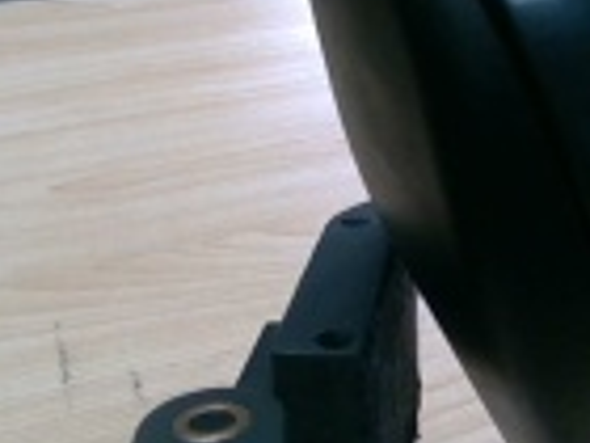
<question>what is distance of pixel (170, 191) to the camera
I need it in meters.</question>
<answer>0.402 m or so.</answer>
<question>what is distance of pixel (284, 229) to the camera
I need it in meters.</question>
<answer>0.382 m or so.</answer>
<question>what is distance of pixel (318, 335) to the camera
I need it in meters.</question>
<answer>0.080 m or so.</answer>
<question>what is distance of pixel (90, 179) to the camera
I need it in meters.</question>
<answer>0.409 m or so.</answer>
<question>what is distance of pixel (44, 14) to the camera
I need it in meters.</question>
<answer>0.526 m or so.</answer>
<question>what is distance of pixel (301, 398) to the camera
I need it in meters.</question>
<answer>0.077 m or so.</answer>
